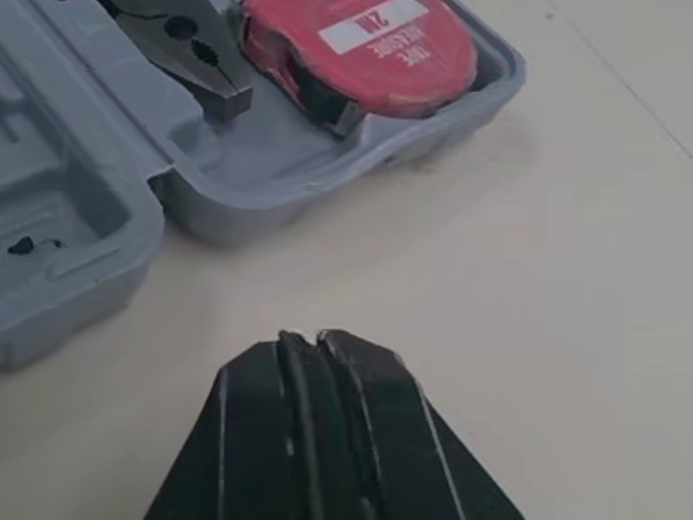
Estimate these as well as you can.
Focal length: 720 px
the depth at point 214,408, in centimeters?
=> 7.2cm
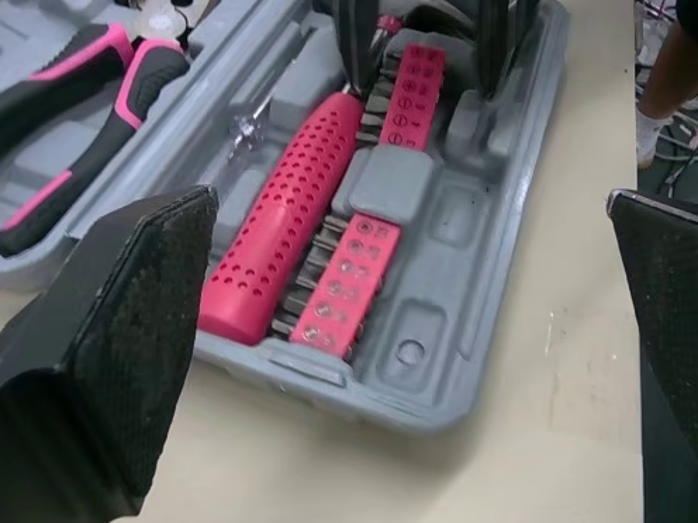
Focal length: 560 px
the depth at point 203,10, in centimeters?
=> 23.6cm
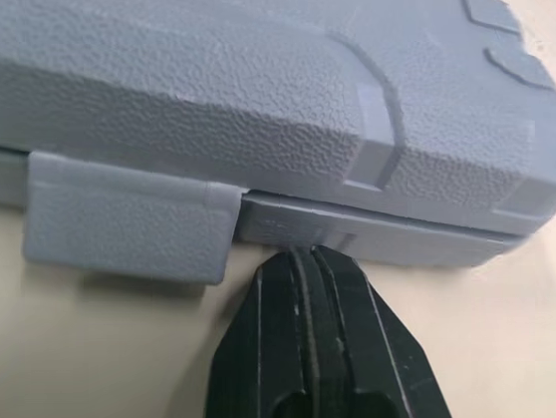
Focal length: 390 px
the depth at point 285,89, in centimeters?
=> 6.7cm
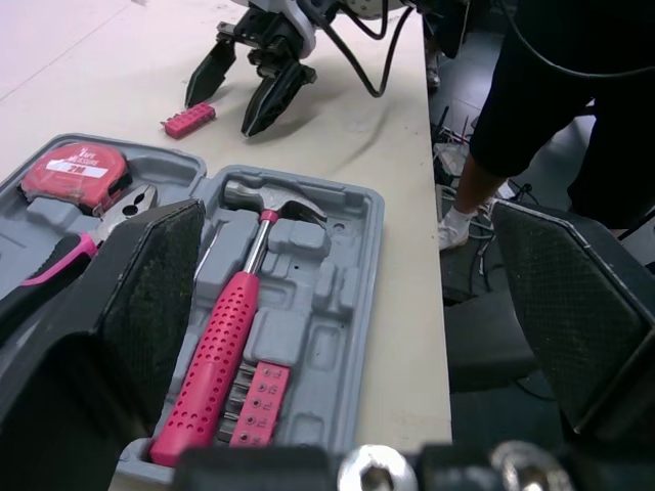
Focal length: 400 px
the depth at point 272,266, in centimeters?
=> 24.3cm
